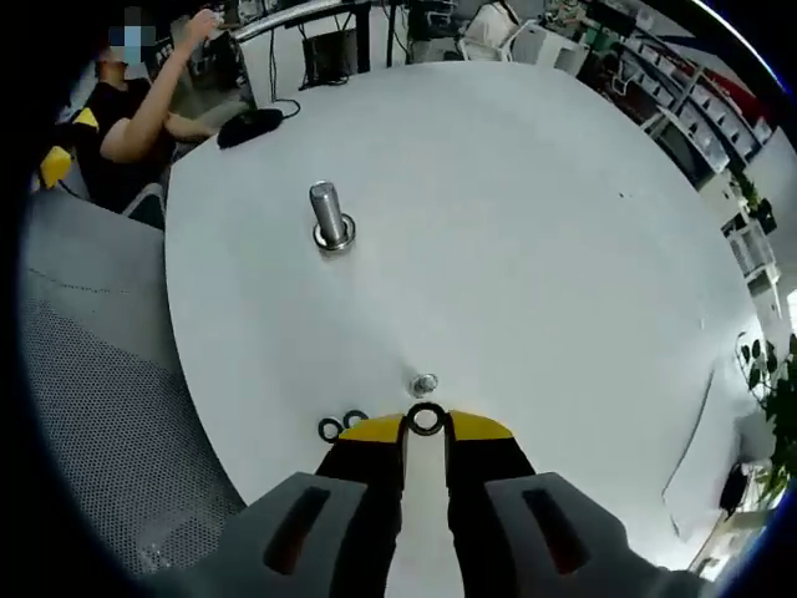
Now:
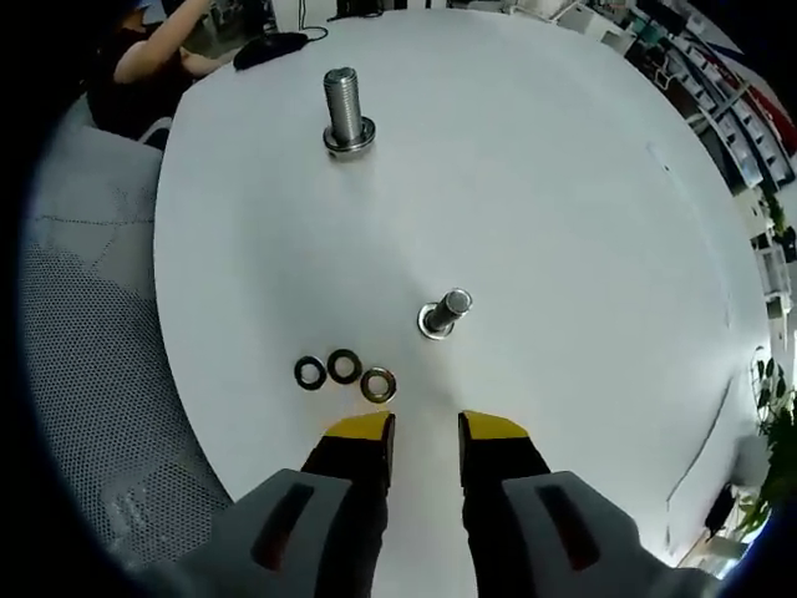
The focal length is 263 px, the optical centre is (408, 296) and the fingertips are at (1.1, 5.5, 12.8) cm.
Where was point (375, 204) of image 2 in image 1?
[363, 294]
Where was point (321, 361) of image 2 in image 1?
[338, 421]
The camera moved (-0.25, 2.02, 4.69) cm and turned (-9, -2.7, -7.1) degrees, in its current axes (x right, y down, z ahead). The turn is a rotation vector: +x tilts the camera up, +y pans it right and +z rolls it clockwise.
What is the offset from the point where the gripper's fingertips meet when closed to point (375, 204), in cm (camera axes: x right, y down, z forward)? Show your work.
Match in image 1: (363, 294)
Lens distortion: too large to triangulate
Depth ≈ 16.2 cm
Right of the camera ≈ -2.1 cm
Down from the camera ≈ -6.0 cm
From the fingertips = (right, down, depth) - fingertips = (-2.1, -6.0, 16.2) - (1.1, 5.5, 12.8) = (-3.2, -11.5, 3.4) cm
Between the fingers? no
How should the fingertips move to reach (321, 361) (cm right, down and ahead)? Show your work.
Match in image 1: (338, 421)
Lens distortion: too large to triangulate
Depth ≈ 14.1 cm
Right of the camera ≈ -4.9 cm
Down from the camera ≈ 3.7 cm
From the fingertips = (right, down, depth) - fingertips = (-4.9, 3.7, 14.1) - (1.1, 5.5, 12.8) = (-6.0, -1.8, 1.3) cm
Between the fingers? no
